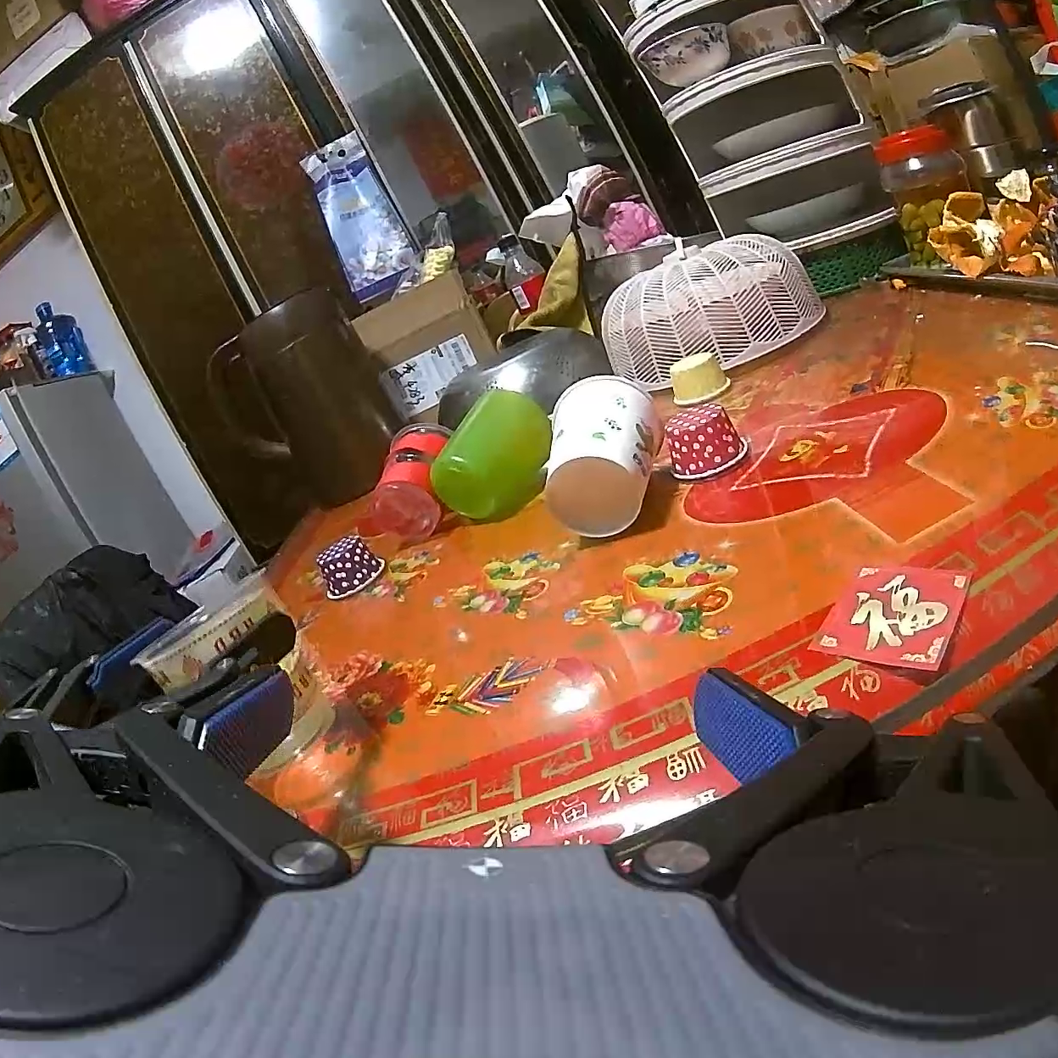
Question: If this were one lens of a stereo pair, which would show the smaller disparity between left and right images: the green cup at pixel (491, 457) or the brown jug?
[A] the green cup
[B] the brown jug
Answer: [B] the brown jug

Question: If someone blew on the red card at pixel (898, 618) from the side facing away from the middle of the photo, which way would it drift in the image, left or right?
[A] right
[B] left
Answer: [B] left

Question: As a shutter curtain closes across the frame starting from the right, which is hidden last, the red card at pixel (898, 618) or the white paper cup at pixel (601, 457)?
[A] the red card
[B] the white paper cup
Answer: [B] the white paper cup

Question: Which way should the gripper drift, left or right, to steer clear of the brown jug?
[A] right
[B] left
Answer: [A] right

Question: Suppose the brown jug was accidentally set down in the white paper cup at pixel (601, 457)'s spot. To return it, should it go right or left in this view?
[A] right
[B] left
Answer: [B] left

